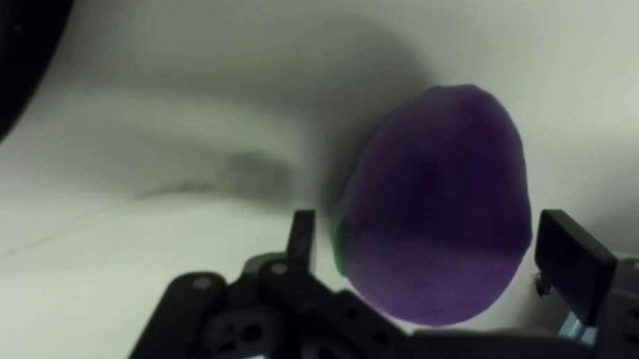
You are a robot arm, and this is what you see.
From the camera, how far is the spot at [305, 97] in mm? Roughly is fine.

In camera coordinates, the spot at [305, 97] has a depth of 160 mm.

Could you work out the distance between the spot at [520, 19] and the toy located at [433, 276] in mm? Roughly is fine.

Measured in 3D, the distance from the spot at [520, 19] to the toy located at [433, 276] is 117 mm.

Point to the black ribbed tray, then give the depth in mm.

There isn't a black ribbed tray in this view.

